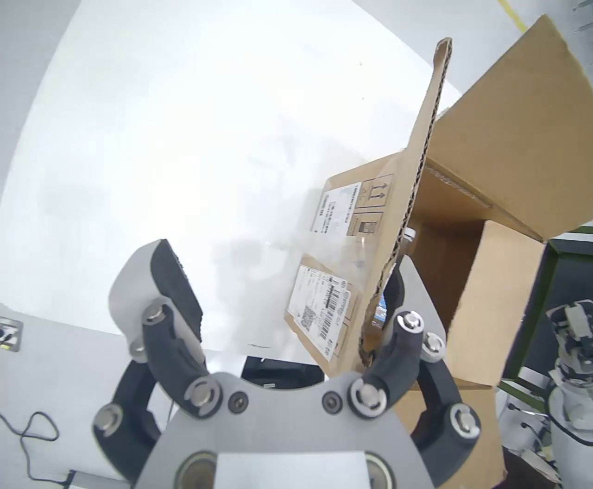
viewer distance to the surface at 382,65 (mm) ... 356
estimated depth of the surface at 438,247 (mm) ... 378
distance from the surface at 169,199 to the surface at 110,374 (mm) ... 269
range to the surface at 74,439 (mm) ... 300
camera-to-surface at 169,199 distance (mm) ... 280
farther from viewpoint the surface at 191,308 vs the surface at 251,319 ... surface at 251,319
